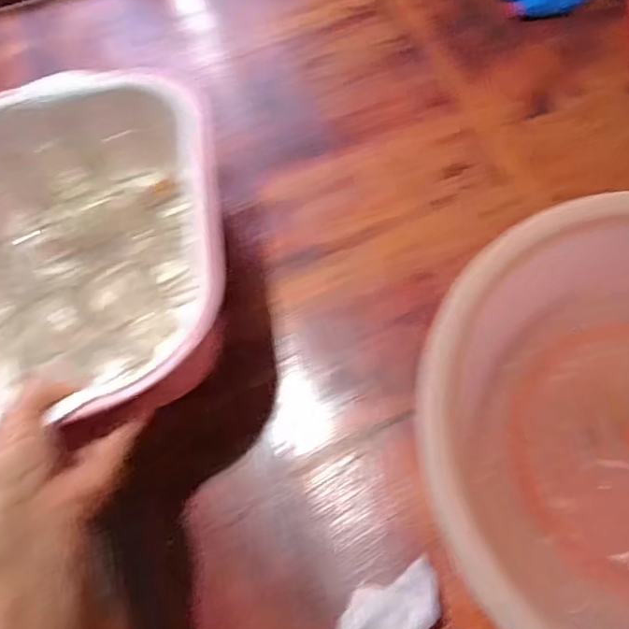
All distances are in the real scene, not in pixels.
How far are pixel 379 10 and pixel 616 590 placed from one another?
628mm

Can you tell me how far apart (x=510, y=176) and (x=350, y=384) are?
0.25 meters

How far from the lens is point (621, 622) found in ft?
1.21

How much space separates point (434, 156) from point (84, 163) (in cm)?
31.3

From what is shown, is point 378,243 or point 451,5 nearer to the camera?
point 378,243

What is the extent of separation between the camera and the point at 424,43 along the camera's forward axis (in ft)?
2.05

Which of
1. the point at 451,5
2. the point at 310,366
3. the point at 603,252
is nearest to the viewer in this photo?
the point at 603,252

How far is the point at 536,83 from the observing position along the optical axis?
57.1 cm

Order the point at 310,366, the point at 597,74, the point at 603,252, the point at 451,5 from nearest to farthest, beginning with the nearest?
the point at 603,252 < the point at 310,366 < the point at 597,74 < the point at 451,5

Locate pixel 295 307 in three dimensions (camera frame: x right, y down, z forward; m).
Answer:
(-0.011, -0.010, 0.534)

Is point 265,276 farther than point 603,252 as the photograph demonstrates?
Yes

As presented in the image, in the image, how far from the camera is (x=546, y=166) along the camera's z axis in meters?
0.53

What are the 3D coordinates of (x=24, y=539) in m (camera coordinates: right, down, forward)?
(-0.139, 0.109, 0.340)

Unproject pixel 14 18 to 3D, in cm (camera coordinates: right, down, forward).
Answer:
(-35.7, -36.9, 75.5)

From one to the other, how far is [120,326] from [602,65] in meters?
0.55

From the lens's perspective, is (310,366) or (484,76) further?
(484,76)

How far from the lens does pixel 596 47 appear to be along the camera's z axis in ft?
1.88

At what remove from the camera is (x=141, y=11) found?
0.73 m

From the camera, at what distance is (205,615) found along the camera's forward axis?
439mm

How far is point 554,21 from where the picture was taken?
60.5cm

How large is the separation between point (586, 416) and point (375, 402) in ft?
0.56

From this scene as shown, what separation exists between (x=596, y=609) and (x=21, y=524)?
1.131 feet

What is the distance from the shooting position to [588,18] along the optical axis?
59.5 cm
